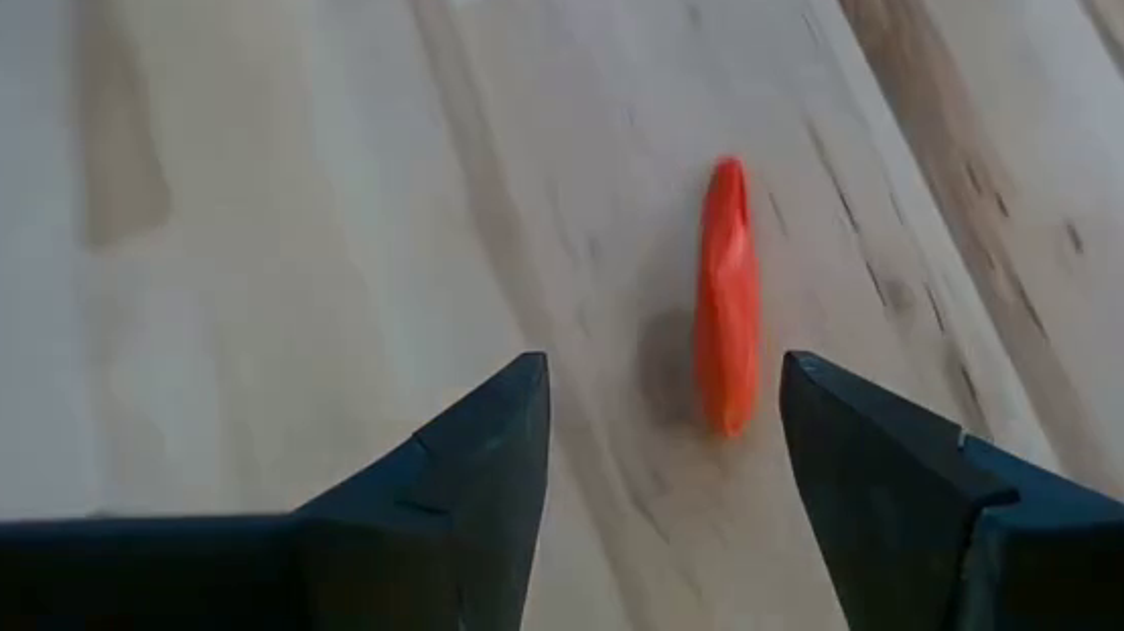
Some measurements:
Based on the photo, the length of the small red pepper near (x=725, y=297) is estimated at 0.061 m.
